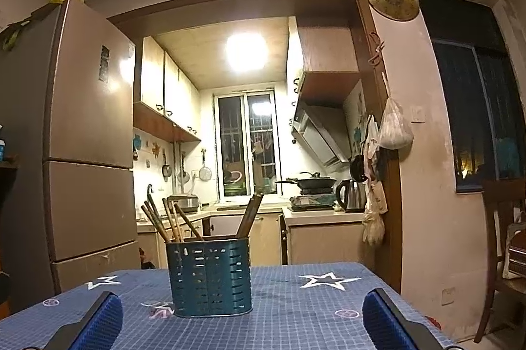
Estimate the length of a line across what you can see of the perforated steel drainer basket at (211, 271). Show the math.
True size ~ 14.4 cm
Edges: (170, 278), (249, 274)
Apparent size = sqrt((249 - 170)**2 + (278 - 274)**2) = 79 px
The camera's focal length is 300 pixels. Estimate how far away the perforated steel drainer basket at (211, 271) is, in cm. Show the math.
Depth = focal length * true size / apparent size = 300 * 14.4 / 79 = 54.7 cm
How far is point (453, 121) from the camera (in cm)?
135.4
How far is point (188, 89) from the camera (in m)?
3.141
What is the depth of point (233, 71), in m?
3.151
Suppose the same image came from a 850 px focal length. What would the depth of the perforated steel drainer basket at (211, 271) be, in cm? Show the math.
Depth = focal length * true size / apparent size = 850 * 14.4 / 79 = 154.9 cm
